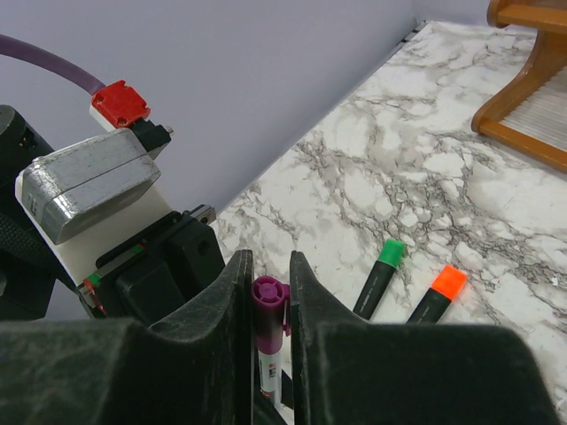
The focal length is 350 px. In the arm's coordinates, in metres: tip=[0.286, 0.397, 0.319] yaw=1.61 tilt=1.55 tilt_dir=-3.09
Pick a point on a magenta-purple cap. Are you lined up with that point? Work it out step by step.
Magenta-purple cap: at (270, 294)
Spot straight below the gripper: (422, 393)
Offset right in the picture ≈ 0.010 m, ignoring height (the point only appears left of the landing spot because of the viewpoint)
Offset up in the picture ≈ -0.025 m, ignoring height (the point only appears above the landing spot because of the viewpoint)
Picture right, in the arm's axes = (cos(yaw), sin(yaw)) = (cos(1.61), sin(1.61)) = (-0.039, 0.999)
Picture up, in the arm's axes = (-sin(yaw), cos(yaw)) = (-0.999, -0.039)
Move = offset right · picture right + offset up · picture up = 0.010 · (-0.039, 0.999) + (-0.025) · (-0.999, -0.039) = (0.025, 0.011) m
Target = tip + move = (0.286, 0.397) + (0.025, 0.011) = (0.311, 0.408) m
Length of the move = √(0.025² + 0.011²) = 0.027 m
Lined up (within 0.02 m)? 0.027 ≥ 0.02, so no
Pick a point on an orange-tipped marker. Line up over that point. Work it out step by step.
Orange-tipped marker: at (449, 282)
Spot straight below the gripper: (422, 393)
Offset right in the picture ≈ 0.058 m
Offset up in the picture ≈ 0.104 m
Picture right, in the arm's axes = (cos(yaw), sin(yaw)) = (cos(1.61), sin(1.61)) = (-0.039, 0.999)
Picture up, in the arm's axes = (-sin(yaw), cos(yaw)) = (-0.999, -0.039)
Move = offset right · picture right + offset up · picture up = 0.058 · (-0.039, 0.999) + 0.104 · (-0.999, -0.039) = (-0.106, 0.054) m
Target = tip + move = (0.286, 0.397) + (-0.106, 0.054) = (0.180, 0.451) m
Length of the move = √((-0.106)² + 0.054²) = 0.119 m
Lined up before the move (within 0.02 m)? 0.119 ≥ 0.02, so no
